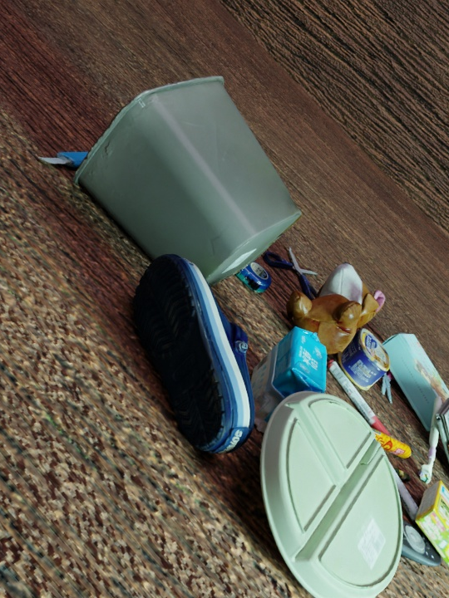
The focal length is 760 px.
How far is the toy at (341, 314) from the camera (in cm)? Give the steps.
Opposite edges: (352, 266), (296, 326)
Physical size ≈ 12.9 cm
Apparent size = √((352 − 296)² + (326 − 266)²) = 82 px
Depth = focal length × physical size / apparent size = 760 × 12.9 / 82 = 119.6 cm
